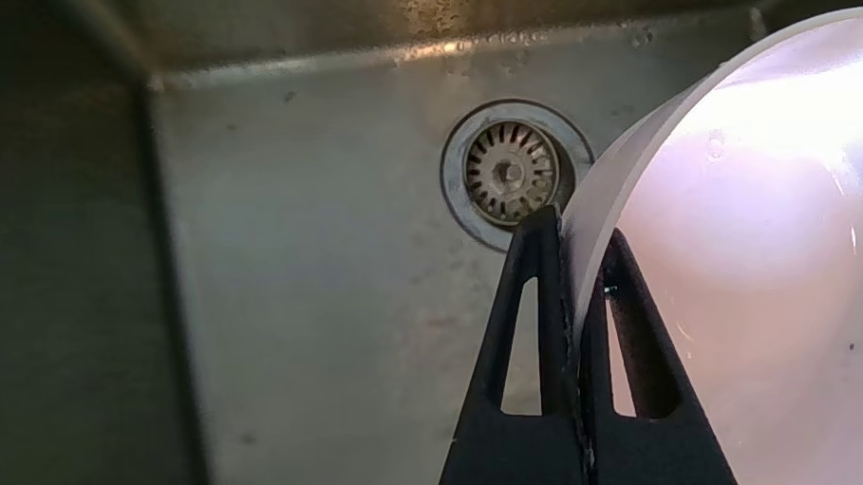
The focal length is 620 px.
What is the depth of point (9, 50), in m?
0.252
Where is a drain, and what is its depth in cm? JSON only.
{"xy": [518, 156], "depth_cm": 45.2}
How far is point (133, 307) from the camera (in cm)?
32.1
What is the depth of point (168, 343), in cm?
35.6
